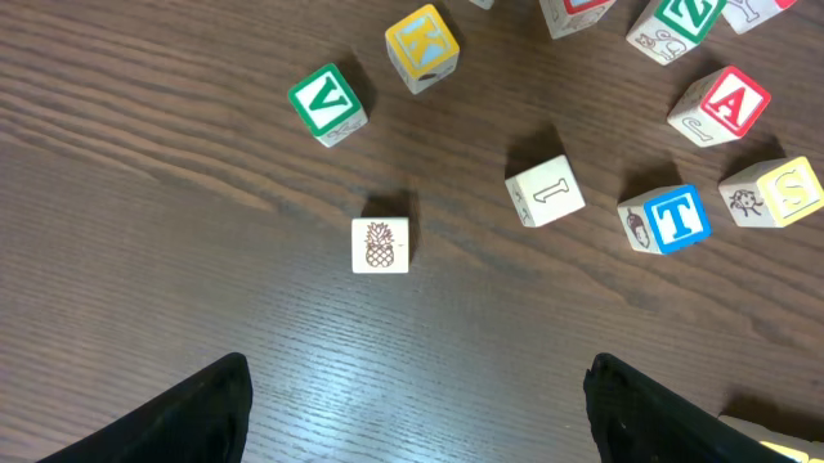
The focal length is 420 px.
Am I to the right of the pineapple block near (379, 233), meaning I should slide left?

Yep

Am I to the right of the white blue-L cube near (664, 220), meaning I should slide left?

Nope

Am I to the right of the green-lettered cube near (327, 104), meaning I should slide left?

Yep

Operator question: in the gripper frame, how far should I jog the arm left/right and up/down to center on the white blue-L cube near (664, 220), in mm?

Right by 135 mm, then down by 20 mm

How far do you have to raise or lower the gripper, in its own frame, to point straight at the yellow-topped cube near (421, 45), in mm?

Up by 64 mm

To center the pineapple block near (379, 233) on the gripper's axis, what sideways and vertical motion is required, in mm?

Left by 18 mm, then down by 27 mm

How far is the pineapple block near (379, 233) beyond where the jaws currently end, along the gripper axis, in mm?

130 mm

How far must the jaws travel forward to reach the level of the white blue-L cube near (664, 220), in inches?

5.3 in

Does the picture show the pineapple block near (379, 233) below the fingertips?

Nope

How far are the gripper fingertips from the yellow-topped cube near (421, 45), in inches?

7.2 in

